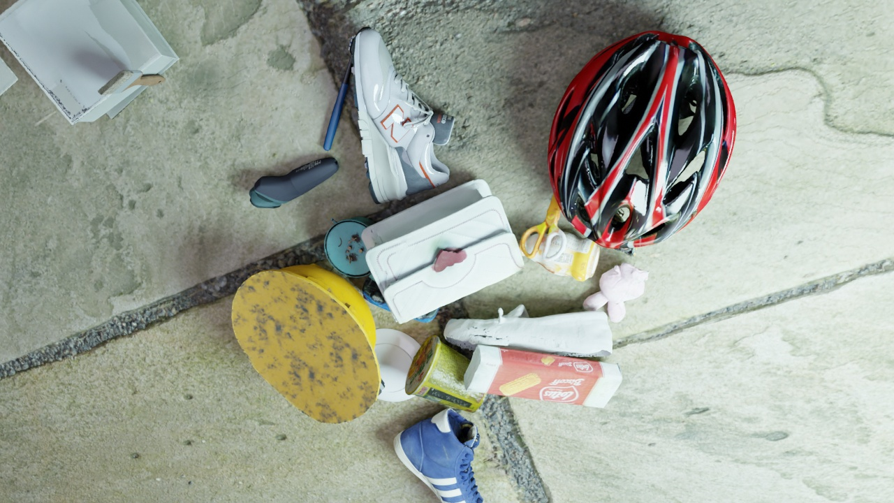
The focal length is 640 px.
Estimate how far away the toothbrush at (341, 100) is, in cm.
90.0
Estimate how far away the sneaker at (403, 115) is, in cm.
86.8
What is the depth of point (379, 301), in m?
0.952
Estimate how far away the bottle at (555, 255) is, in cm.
90.2
